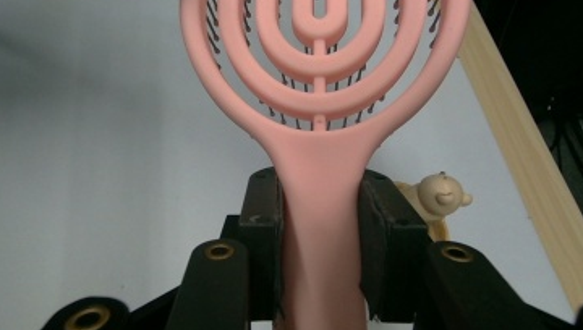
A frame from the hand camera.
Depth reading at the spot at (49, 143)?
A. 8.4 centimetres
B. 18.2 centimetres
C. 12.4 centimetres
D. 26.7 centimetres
D
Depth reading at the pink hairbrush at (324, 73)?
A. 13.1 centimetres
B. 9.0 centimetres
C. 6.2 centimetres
B
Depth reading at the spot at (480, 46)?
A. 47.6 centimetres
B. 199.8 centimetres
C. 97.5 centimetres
A
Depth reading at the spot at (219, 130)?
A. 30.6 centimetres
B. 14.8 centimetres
A
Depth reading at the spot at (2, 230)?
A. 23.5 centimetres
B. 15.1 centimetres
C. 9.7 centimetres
A
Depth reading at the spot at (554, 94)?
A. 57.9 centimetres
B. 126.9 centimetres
B
